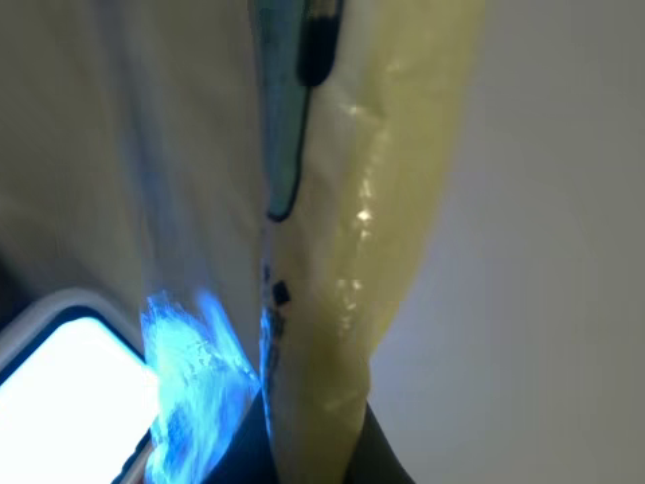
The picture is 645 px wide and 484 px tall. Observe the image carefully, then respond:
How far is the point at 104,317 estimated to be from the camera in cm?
19.3

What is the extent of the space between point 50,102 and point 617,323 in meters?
0.294

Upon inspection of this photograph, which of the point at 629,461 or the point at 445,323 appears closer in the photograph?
the point at 445,323

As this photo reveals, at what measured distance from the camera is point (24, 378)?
0.165m

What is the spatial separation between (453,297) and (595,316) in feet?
0.229

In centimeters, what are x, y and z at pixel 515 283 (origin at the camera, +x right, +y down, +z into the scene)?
(9.0, 1.9, 20.7)

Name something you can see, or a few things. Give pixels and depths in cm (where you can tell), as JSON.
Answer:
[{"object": "packet", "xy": [380, 230]}, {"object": "scanner", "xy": [11, 402], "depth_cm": 16.1}]

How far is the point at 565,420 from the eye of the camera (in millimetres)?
227

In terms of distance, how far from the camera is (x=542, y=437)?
0.233 metres

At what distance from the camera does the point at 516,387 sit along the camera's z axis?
8.81 inches

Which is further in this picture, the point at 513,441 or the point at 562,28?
the point at 513,441

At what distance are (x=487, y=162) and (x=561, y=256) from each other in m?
0.058

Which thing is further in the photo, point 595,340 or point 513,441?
point 513,441

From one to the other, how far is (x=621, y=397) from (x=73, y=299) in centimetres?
26.8

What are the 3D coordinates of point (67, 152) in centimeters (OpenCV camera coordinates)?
(-12.5, -4.4, 20.8)

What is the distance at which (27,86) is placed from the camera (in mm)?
203

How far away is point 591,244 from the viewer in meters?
0.203

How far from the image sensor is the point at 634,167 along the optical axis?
0.190 meters
